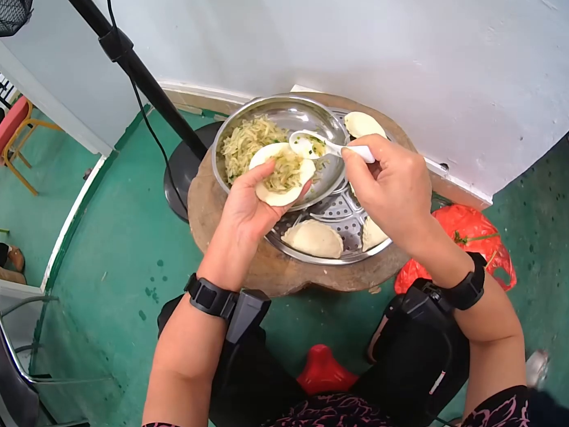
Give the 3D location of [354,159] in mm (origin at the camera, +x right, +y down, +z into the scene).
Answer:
(63, -48, 215)

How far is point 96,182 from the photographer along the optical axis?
3.038ft

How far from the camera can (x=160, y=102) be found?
0.48m

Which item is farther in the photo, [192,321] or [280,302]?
[280,302]

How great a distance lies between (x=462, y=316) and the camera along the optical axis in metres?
0.22

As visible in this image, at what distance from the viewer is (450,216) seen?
0.68m

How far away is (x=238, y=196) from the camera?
0.29 meters

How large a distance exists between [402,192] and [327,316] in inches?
23.68

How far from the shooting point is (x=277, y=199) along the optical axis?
317 millimetres

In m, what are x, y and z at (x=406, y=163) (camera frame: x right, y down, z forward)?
(0.098, -0.040, 0.181)

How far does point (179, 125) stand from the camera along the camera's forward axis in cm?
57.7

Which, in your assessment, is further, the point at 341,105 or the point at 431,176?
the point at 431,176

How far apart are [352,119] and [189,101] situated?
2.427 feet

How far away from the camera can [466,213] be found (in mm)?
673

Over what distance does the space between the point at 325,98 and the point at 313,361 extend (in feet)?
2.10

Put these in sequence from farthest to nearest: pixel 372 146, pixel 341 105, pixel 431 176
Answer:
pixel 431 176 → pixel 341 105 → pixel 372 146

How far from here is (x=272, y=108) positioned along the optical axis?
0.47 meters

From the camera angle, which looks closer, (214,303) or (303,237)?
(214,303)

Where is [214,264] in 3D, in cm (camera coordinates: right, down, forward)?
(-8.2, 6.0, 28.2)

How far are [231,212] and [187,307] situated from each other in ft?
0.41

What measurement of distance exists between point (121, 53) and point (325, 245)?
19.34 inches

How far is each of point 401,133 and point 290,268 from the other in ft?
1.10

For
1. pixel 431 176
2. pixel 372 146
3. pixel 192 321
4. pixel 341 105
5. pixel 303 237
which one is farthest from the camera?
pixel 431 176
